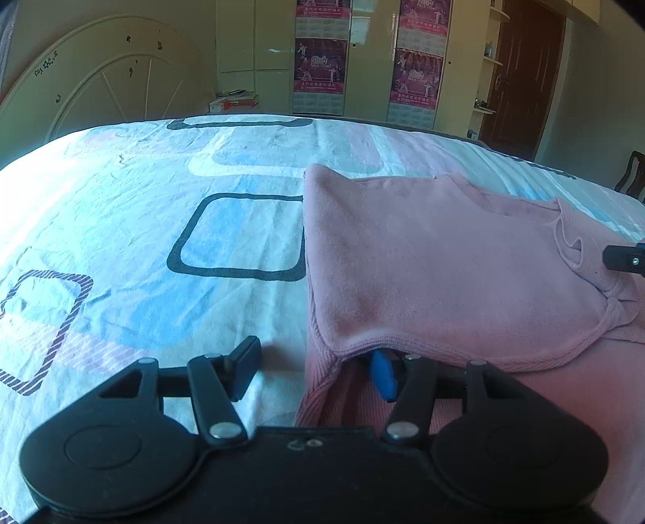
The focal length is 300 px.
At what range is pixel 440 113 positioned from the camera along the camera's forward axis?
81.20 inches

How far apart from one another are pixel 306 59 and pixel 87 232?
2.26 meters

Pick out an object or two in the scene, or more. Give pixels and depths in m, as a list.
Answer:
- sweater (444, 266): 0.205 m
- bed (161, 225): 0.233 m

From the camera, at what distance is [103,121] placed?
2.714ft

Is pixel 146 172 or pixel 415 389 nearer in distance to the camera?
pixel 415 389

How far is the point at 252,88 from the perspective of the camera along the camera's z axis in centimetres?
201.0

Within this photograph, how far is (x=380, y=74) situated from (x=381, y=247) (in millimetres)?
2297

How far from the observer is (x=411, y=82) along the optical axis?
1.91 meters

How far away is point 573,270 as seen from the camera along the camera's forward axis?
19.6 centimetres

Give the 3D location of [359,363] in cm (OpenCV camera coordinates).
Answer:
(2.2, 4.5, 14.4)

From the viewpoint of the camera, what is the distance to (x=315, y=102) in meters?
2.08

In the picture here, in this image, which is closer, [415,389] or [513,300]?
[415,389]

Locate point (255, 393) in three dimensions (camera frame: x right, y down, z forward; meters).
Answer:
(-0.029, 0.059, 0.139)

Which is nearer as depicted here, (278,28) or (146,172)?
(146,172)

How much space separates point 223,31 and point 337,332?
2516 millimetres

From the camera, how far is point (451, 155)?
38.6 centimetres

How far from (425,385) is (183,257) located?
186mm

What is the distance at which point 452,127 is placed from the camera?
83.82 inches
